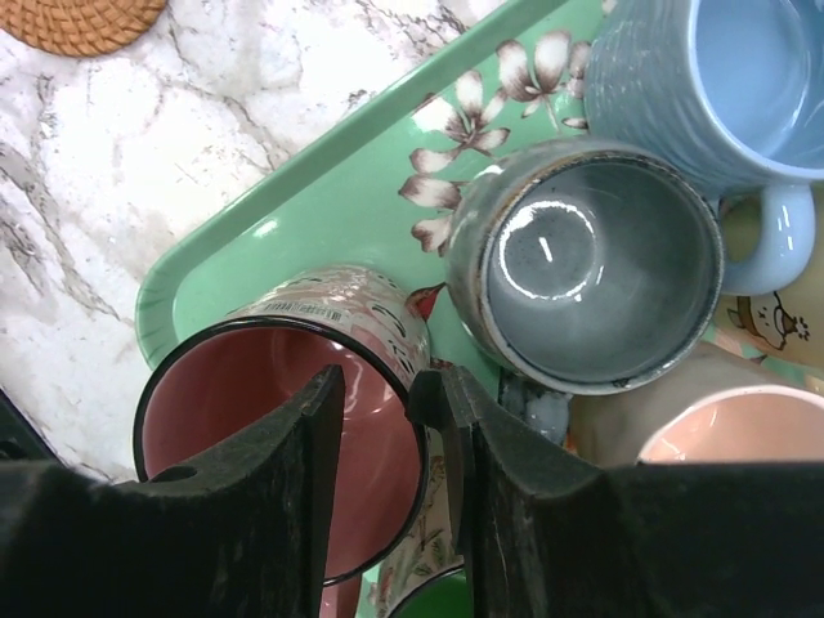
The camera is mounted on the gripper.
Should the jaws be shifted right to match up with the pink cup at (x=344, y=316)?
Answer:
no
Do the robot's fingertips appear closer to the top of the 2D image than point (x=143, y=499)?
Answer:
yes
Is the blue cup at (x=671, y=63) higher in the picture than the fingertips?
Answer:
yes
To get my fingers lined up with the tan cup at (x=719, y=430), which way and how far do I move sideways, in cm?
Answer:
15.8 cm to the right
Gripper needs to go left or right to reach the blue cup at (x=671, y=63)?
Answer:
right
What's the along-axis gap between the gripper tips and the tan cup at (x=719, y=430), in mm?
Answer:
29 mm
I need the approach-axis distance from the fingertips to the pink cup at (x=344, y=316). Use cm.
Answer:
1.4 cm
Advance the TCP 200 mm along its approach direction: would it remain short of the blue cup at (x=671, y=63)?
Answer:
no
